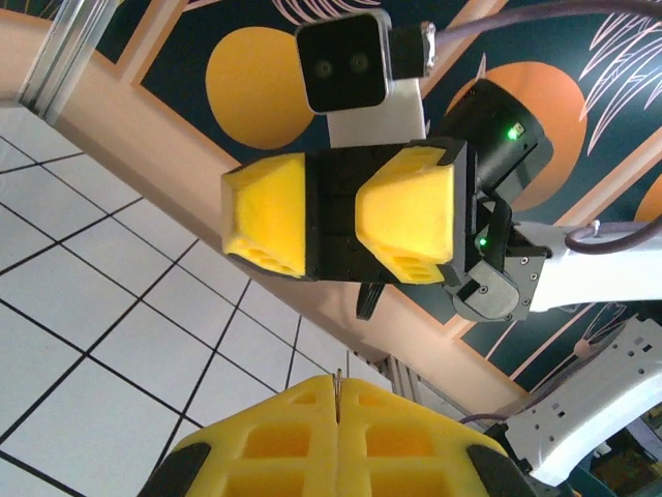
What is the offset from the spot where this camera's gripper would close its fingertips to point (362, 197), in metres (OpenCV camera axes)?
(0.009, -0.051, 0.032)

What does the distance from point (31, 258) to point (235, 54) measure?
40.1 centimetres

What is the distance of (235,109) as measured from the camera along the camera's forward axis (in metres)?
0.638

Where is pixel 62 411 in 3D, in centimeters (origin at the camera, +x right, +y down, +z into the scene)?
(-19.9, 12.0, 30.3)

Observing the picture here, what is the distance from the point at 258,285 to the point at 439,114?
386mm

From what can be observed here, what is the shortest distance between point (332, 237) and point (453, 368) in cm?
67.4

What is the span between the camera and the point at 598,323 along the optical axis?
75.1 centimetres

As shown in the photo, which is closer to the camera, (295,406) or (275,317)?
(295,406)

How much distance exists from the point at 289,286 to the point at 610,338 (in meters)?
0.481

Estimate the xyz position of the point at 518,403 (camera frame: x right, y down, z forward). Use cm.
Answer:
(38.3, 30.8, 82.0)

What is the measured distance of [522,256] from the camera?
0.286 meters

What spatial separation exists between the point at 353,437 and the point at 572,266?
0.965 ft

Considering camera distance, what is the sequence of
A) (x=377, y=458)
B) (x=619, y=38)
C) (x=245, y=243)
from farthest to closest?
1. (x=619, y=38)
2. (x=245, y=243)
3. (x=377, y=458)

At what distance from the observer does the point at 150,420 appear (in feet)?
1.137

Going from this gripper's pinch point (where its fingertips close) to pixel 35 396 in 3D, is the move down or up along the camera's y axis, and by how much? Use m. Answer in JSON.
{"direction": "down", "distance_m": 0.073}

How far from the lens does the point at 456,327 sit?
2.506ft

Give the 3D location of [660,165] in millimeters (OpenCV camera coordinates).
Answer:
(527, -136, 644)

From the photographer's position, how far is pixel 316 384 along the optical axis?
8.6 cm

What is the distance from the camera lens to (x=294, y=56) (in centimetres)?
60.8

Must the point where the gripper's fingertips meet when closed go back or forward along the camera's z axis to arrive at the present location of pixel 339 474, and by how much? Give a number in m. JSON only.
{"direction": "back", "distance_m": 0.035}

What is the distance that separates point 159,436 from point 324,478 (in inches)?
13.46

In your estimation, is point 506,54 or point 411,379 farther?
point 411,379

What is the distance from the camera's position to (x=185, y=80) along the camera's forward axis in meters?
0.625

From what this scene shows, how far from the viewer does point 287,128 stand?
64.7cm

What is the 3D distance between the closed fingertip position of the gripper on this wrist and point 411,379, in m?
0.718

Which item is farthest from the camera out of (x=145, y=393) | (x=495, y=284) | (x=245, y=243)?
(x=145, y=393)

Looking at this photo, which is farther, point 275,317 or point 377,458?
point 275,317
